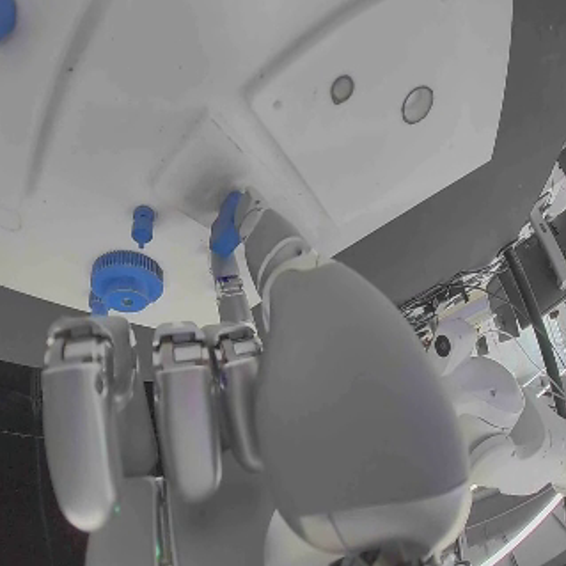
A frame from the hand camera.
Input: What distance separates the point at <350, 194> from the camera, in centimetres? Number only.
Output: 16.8
Input: How far into the scene is the point at <259, 160>, counting from the camera, in centimetres? Number only.
Output: 13.1
Input: Compute the depth of the point at <304, 75> in camera coordinates. (in centimetres) Number only.
Output: 9.5
Input: Find the distance between the point at <130, 174> and the camera. (in centimetres) Number only.
Output: 11.7
